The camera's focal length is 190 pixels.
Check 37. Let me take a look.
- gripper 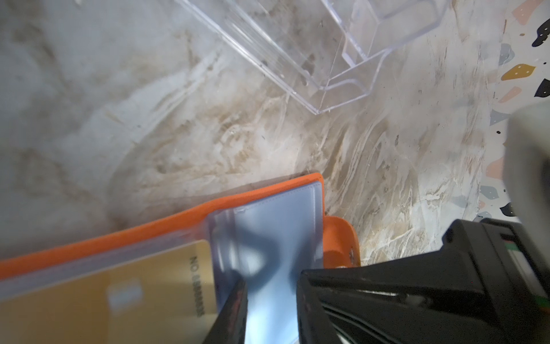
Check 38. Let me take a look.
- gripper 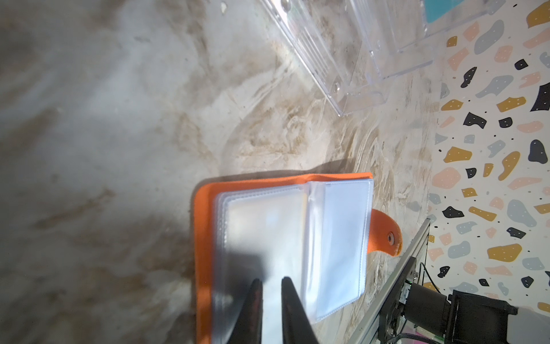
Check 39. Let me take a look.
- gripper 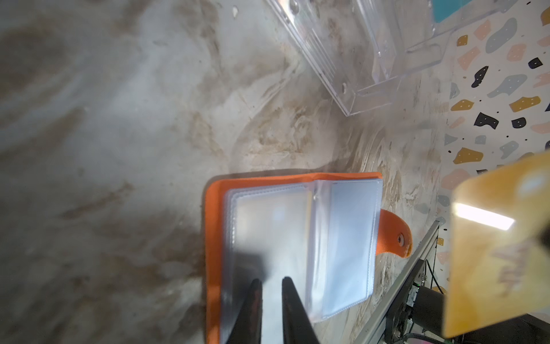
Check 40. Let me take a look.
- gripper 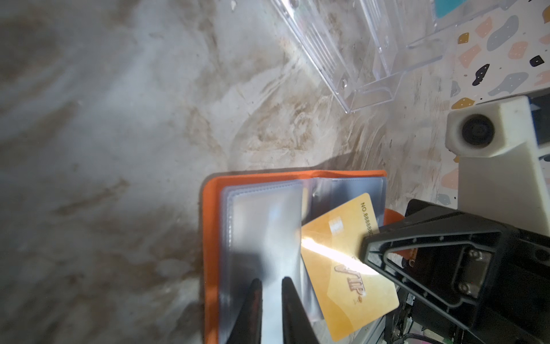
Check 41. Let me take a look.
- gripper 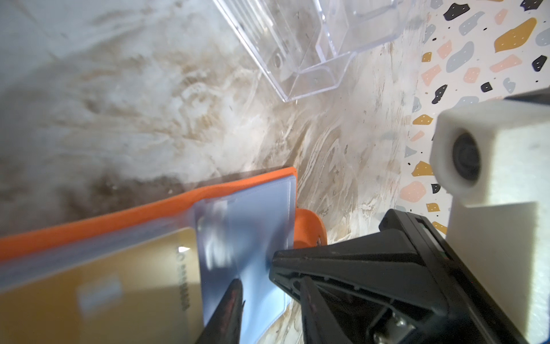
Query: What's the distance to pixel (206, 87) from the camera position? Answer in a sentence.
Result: Pixel (206, 87) sits about 8.0 centimeters away.
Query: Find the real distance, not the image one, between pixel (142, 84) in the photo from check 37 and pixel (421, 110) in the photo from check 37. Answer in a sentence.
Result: It comes to 24.3 centimeters.
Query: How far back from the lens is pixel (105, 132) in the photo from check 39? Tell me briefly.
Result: Roughly 6.0 centimeters from the viewpoint.
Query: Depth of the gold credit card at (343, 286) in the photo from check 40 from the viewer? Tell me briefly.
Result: Roughly 12.8 centimeters.
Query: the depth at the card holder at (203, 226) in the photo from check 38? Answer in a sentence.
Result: The camera is 8.2 centimeters from the card holder at (203, 226) in the photo from check 38.
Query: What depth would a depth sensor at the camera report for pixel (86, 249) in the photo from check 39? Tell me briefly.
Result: About 6.0 centimeters.
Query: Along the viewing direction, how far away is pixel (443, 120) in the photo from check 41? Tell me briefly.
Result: About 7.8 centimeters.
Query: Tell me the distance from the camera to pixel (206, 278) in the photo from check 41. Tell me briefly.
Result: 8.6 centimeters.
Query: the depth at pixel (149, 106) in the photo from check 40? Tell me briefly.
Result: 6.6 centimeters from the camera.
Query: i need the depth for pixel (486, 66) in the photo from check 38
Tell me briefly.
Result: 46.1 centimeters.
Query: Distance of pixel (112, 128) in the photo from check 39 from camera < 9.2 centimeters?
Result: Yes.
